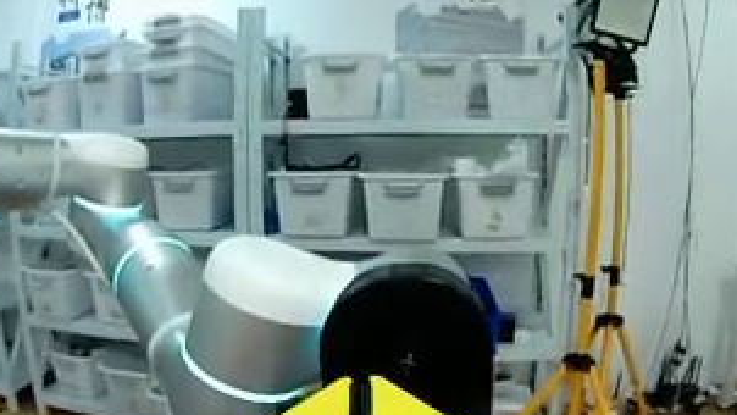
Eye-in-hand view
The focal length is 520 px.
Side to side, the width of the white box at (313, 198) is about 0.26 m.
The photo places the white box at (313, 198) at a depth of 1.77 m.
